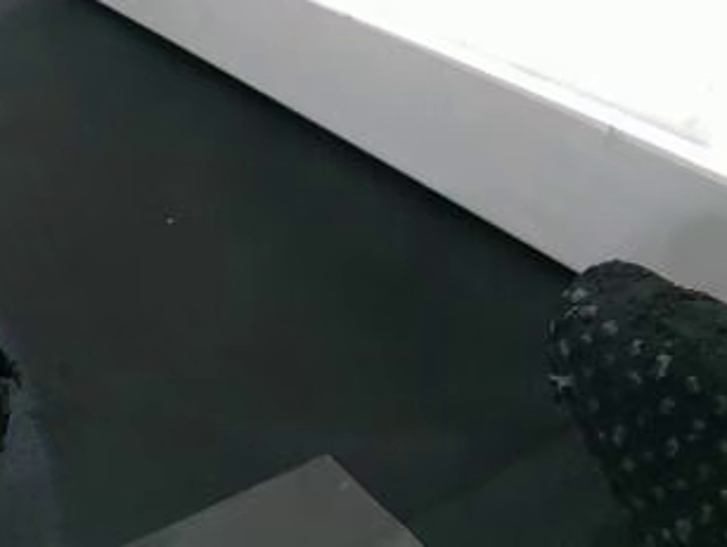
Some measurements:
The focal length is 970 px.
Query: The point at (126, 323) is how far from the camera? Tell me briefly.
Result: 18.5 cm from the camera.
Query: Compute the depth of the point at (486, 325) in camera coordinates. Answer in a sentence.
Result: It's 17.3 cm away.
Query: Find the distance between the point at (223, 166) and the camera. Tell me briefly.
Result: Roughly 21.9 cm.
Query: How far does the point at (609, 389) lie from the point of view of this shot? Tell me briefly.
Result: 9.4 cm, roughly.
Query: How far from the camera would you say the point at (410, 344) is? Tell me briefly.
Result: About 17.3 cm.
